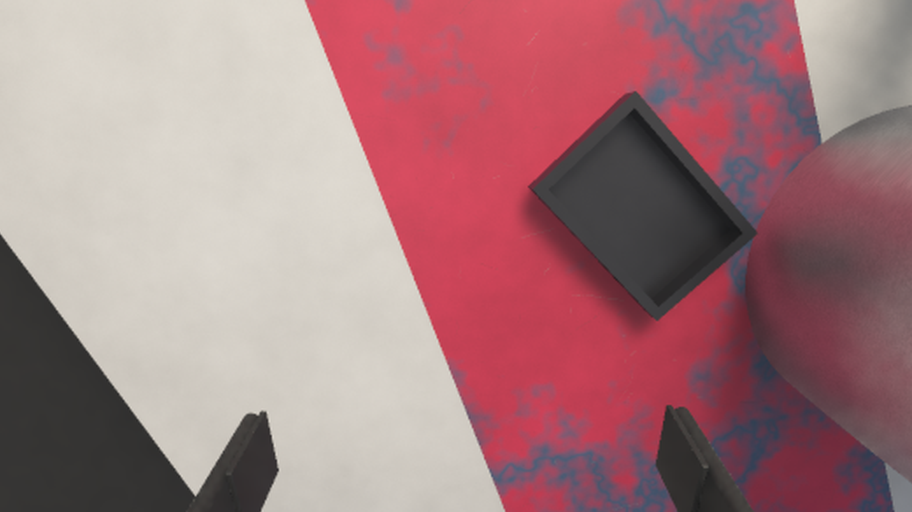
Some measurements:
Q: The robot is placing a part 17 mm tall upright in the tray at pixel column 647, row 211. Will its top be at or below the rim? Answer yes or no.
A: no
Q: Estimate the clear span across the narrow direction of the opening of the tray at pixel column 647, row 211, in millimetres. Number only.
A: 59
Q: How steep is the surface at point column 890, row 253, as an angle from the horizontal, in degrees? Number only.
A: 88
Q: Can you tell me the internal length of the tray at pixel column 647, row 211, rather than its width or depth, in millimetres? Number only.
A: 91
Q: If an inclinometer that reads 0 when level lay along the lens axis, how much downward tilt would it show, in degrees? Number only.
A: 77
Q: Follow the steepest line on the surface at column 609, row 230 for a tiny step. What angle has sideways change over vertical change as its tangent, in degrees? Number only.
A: 90
